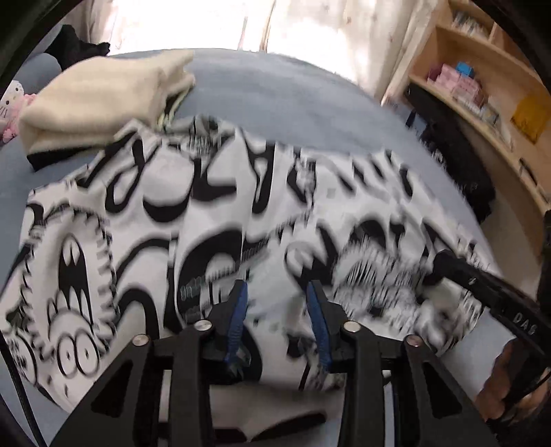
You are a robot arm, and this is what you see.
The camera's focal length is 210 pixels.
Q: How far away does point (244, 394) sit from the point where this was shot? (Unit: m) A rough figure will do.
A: 0.11m
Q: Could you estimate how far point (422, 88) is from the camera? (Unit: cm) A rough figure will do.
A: 74cm
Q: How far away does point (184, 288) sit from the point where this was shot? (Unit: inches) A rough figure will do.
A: 5in
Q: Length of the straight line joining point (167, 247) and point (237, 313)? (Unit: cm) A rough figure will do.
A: 9cm
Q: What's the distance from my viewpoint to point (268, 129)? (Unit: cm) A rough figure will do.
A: 31cm
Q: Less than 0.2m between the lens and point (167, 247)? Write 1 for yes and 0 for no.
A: 1
